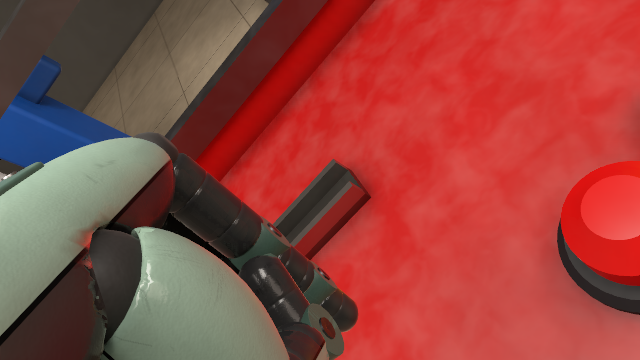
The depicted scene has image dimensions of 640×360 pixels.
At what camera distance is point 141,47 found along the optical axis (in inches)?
155.45

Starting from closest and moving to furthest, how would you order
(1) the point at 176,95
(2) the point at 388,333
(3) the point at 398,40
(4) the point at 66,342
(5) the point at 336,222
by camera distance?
(4) the point at 66,342, (2) the point at 388,333, (5) the point at 336,222, (3) the point at 398,40, (1) the point at 176,95

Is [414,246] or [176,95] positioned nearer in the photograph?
[414,246]

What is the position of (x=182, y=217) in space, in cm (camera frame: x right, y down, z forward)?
(-3.5, 0.9, 12.3)

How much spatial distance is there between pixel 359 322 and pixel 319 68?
377 mm

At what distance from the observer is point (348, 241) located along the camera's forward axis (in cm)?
53.6

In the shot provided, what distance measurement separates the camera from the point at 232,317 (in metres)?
0.079

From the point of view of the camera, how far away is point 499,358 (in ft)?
1.257

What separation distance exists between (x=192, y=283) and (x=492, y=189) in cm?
40.9

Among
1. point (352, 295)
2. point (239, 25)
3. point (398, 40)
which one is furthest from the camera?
point (239, 25)

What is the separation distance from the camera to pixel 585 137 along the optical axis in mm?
406

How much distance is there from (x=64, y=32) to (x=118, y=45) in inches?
16.19

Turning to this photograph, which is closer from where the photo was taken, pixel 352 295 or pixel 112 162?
pixel 112 162

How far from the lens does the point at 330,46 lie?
0.694 meters

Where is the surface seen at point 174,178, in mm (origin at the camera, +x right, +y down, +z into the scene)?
(-33, 0, 109)

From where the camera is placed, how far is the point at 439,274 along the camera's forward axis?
17.57 inches

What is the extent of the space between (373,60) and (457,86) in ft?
0.477

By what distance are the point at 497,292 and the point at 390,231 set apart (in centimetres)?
13.0

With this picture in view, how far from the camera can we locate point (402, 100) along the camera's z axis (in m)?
0.565

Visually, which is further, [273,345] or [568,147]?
[568,147]

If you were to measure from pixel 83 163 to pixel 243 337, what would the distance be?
43 millimetres

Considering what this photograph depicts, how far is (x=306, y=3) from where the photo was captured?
0.636 m

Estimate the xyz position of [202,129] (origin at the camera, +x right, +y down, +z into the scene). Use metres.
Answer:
(-0.168, -0.072, 0.690)
